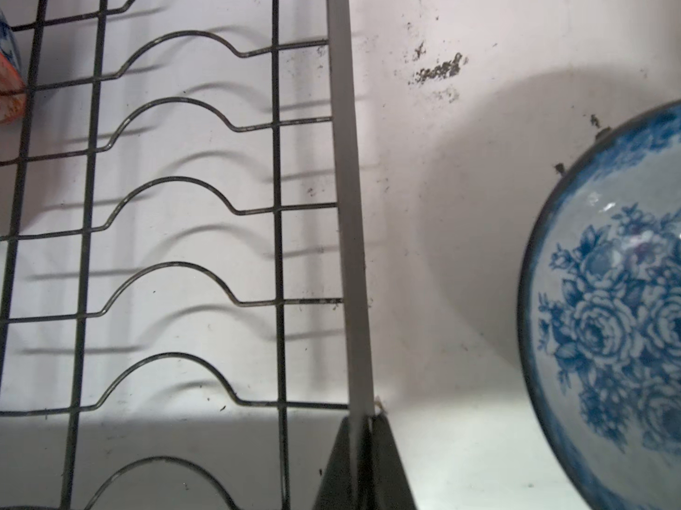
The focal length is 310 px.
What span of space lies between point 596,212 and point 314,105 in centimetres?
13.1

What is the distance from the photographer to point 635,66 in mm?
133

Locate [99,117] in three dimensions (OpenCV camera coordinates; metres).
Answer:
(-0.125, -0.068, 0.173)

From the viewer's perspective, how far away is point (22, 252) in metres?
0.172

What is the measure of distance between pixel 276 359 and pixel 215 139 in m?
0.104

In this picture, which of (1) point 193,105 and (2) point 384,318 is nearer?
(2) point 384,318

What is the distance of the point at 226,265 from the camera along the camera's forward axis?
0.151 m

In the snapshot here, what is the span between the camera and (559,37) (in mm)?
142

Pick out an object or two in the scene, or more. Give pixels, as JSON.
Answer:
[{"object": "black wire dish rack", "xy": [349, 220]}]

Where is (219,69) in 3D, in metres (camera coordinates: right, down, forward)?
(-0.061, -0.089, 0.164)

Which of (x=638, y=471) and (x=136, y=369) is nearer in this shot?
(x=638, y=471)

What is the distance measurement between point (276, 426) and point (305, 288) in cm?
5.7

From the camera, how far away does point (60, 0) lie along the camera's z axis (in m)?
0.185

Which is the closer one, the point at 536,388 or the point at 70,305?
the point at 536,388

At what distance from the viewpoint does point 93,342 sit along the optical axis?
0.520ft

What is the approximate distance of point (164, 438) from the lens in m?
0.148

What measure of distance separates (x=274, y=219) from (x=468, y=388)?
0.365 ft

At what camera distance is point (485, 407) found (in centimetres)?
12.7
